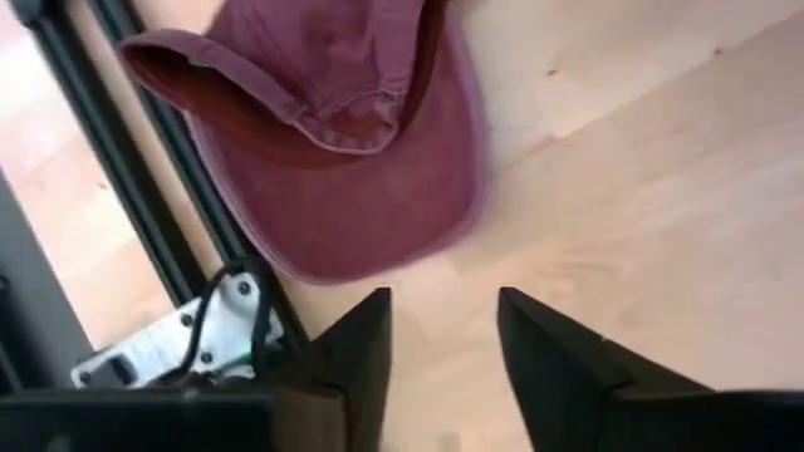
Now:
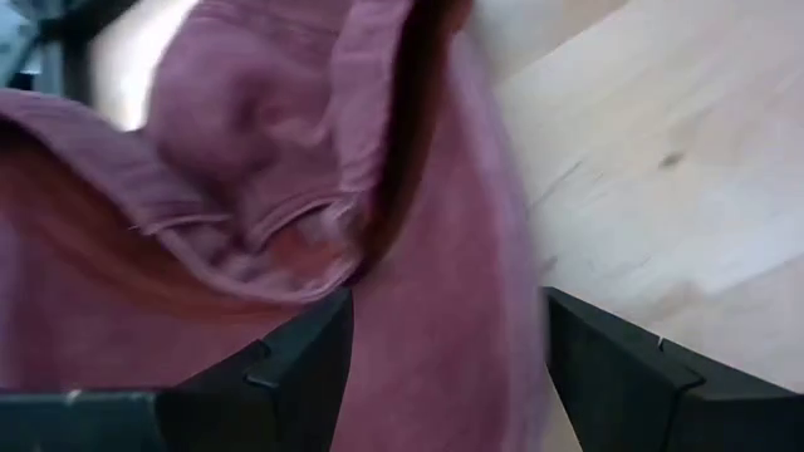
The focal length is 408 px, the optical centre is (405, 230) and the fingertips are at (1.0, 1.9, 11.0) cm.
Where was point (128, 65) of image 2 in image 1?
out of view
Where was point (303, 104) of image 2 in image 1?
[350, 32]
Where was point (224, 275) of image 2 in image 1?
[327, 144]
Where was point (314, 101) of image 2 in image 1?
[356, 28]
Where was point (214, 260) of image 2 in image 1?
[319, 136]
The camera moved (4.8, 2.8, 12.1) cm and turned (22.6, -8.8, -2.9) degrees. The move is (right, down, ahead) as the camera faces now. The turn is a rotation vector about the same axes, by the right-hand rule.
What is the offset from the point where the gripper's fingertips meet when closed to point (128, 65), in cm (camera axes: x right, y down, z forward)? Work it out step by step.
In image 1: out of view, so can't triangulate
Estimated depth ≈ 25.4 cm
Right of the camera ≈ -17.5 cm
Down from the camera ≈ -10.4 cm
Offset = (right, down, depth) − fingertips = (-17.5, -10.4, 25.4) − (1.0, 1.9, 11.0) = (-18.5, -12.3, 14.4) cm
Between the fingers? no
